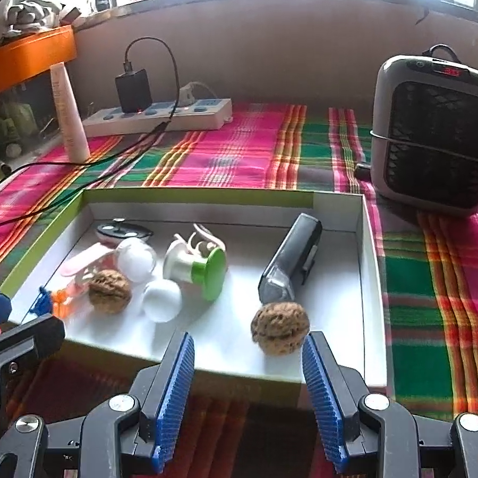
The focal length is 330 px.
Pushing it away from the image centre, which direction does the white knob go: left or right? Left.
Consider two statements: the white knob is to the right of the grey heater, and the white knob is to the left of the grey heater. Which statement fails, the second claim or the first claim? The first claim.
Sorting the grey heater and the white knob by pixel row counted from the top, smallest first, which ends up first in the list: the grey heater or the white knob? The grey heater.
